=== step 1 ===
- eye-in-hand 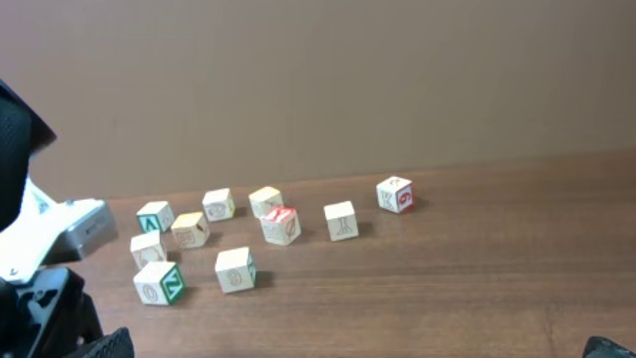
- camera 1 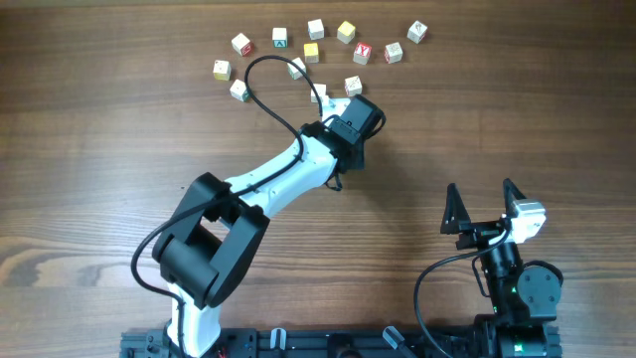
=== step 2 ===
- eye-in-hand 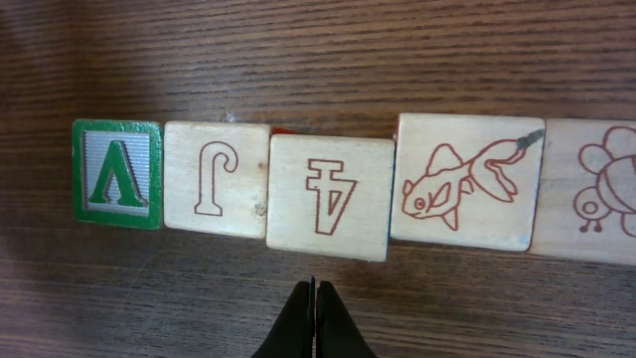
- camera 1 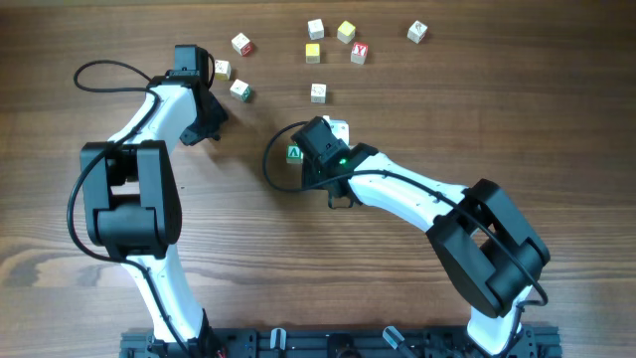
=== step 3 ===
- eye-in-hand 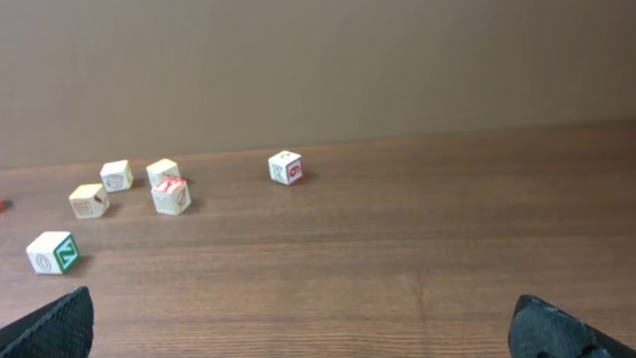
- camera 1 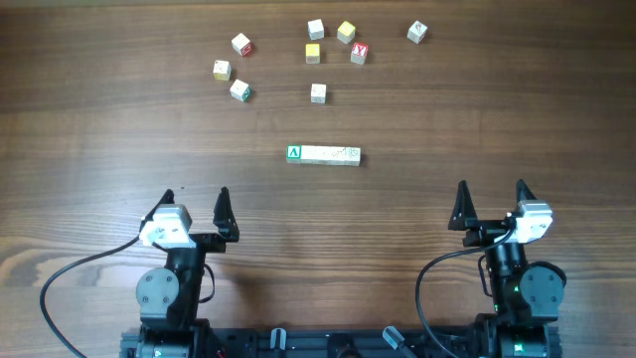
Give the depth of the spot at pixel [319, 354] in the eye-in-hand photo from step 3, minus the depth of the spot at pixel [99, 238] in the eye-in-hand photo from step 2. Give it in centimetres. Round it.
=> 18 cm
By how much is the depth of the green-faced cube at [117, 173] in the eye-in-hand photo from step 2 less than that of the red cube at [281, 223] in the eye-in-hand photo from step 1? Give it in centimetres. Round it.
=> 41 cm
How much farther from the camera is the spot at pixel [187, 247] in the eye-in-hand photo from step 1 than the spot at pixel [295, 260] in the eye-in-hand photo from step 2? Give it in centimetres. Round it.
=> 43 cm
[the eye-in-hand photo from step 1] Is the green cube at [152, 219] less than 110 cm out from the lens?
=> yes
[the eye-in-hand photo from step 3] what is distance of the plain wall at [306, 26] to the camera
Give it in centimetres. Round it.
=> about 56 cm
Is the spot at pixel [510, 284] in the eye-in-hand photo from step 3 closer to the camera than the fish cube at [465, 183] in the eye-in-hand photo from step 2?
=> no
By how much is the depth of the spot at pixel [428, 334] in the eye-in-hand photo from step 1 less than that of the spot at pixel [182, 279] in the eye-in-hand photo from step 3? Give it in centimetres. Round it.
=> 5 cm
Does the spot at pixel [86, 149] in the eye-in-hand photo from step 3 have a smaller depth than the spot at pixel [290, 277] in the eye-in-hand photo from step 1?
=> no
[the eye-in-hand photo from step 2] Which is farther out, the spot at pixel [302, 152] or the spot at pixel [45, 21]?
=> the spot at pixel [45, 21]
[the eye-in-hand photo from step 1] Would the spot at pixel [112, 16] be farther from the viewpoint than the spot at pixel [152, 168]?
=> no
